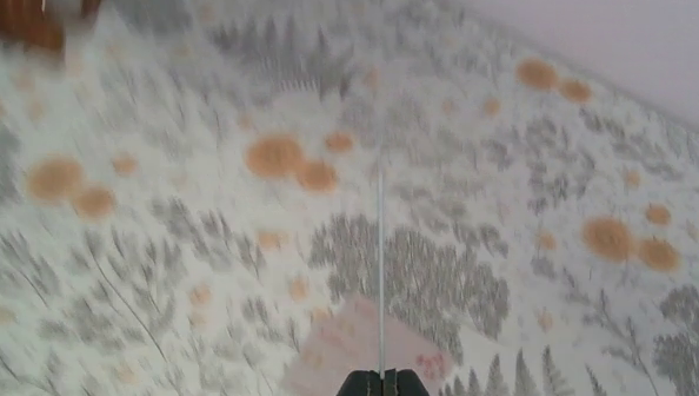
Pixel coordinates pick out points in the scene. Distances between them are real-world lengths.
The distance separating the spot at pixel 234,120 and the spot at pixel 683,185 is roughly 39.3 centimetres.
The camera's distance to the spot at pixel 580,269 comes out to 37.6 centimetres.
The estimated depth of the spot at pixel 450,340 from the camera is 34.6 centimetres.
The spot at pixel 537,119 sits 45.4 centimetres from the camera.
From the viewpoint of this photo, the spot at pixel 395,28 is 51.3 centimetres away.
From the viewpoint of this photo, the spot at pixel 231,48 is 49.1 centimetres away.
